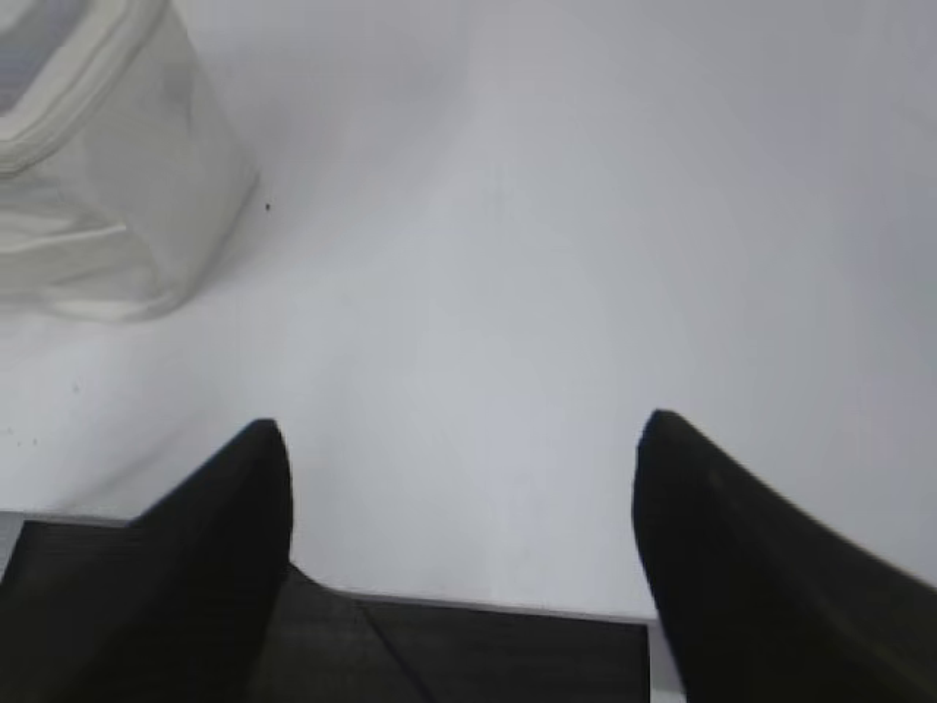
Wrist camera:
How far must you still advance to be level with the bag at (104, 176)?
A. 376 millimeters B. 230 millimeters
B. 230 millimeters
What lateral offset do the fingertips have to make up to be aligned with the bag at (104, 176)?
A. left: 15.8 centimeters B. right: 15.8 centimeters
A. left: 15.8 centimeters
